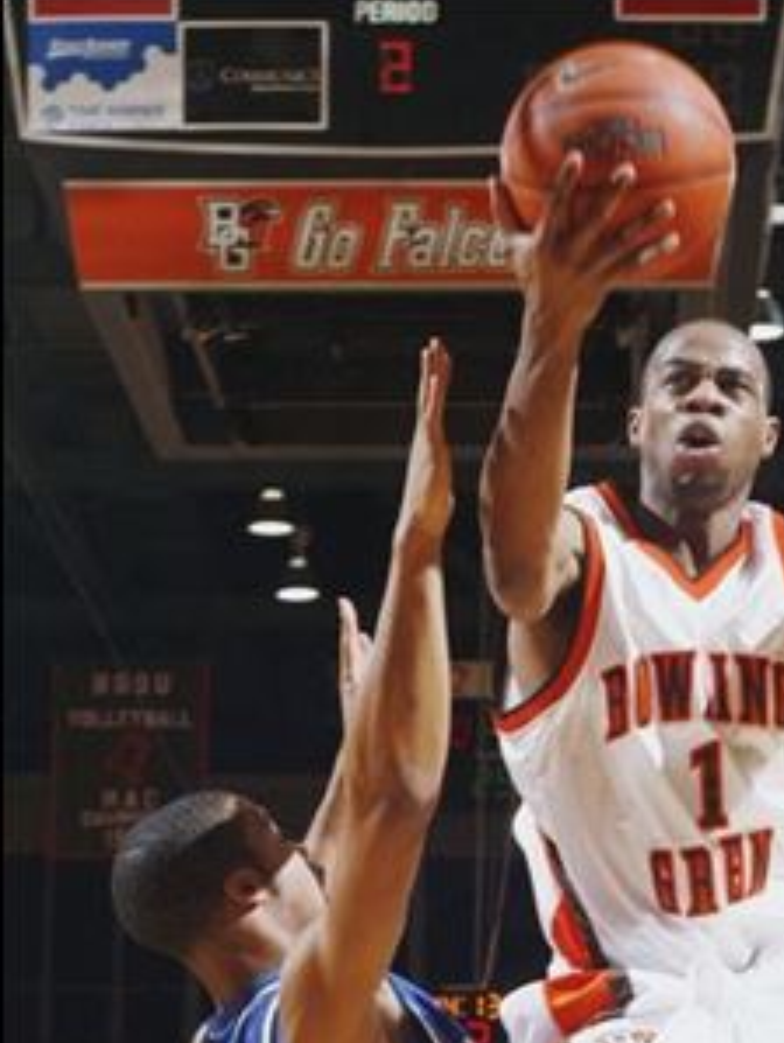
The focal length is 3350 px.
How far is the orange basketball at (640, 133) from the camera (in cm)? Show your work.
Edges: (619, 41), (621, 285)
Physical size ≈ 28.2 cm
Size in the image = √((621 - 619)² + (285 - 41)²) = 244 px
Distance from the camera = focal length × physical size / size in the image = 3350 × 28.2 / 244 = 387.2 cm
